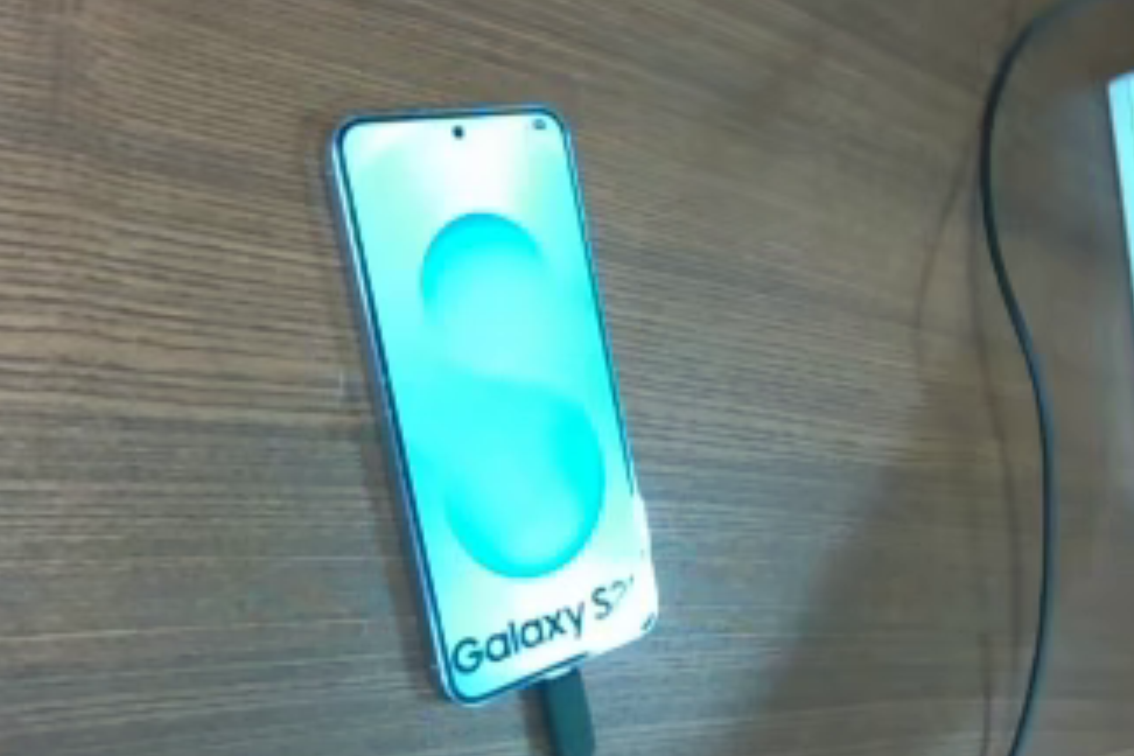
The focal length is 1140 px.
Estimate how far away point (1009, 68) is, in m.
0.47
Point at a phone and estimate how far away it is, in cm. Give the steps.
Pixel: (456, 176)
Edges: (442, 115), (554, 674)
Size in pixels = √((554 - 442)² + (674 - 115)²) = 570 px
True size ≈ 14.5 cm
Depth = focal length · true size / size in pixels = 1140 · 14.5 / 570 = 29.0 cm
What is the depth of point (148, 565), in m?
0.24
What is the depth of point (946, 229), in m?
0.43
